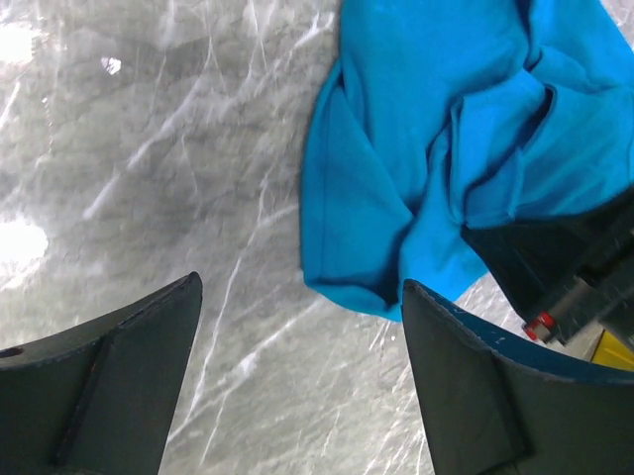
In this image, the cloth at (472, 113) sits on the gripper's right.
Along the tool axis, the cloth at (472, 113) sits beyond the tool tip by 13.9 centimeters.
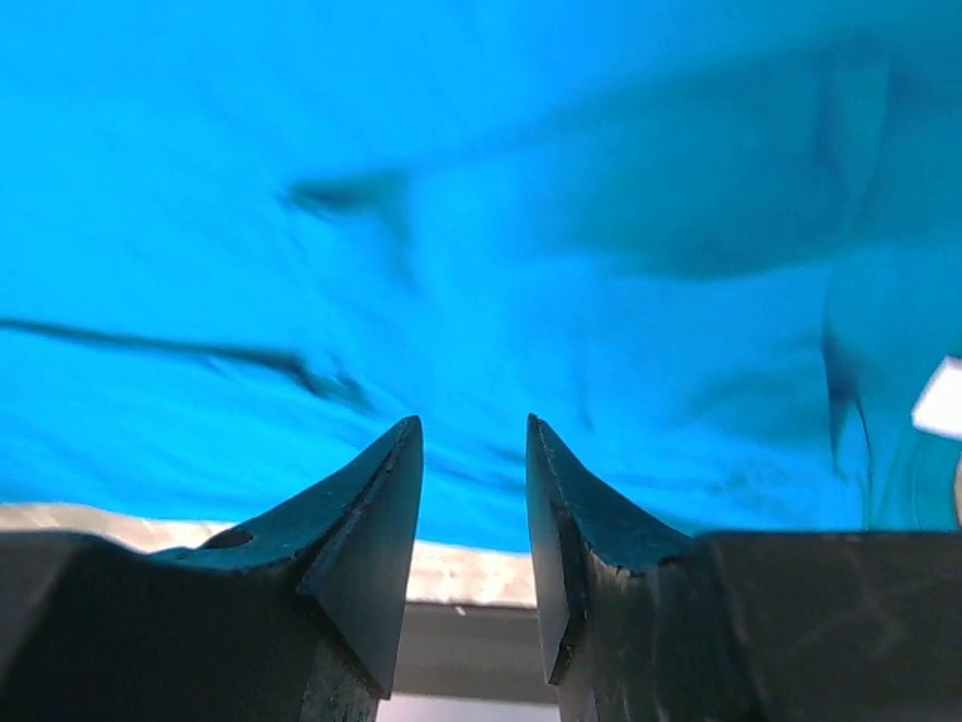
In this image, the white label at (937, 414) sits on the gripper's right.
Along the tool axis, the white label at (937, 414) sits beyond the tool tip by 3.1 centimeters.
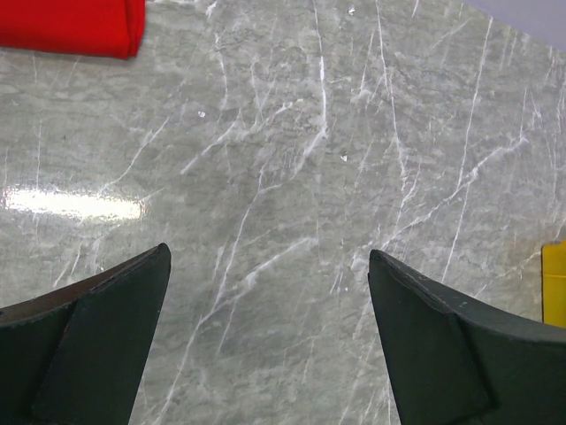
In this image, the cloth at (77, 27) sits on the gripper's left.
Along the tool axis, the cloth at (77, 27) sits beyond the tool tip by 23.0 centimeters.
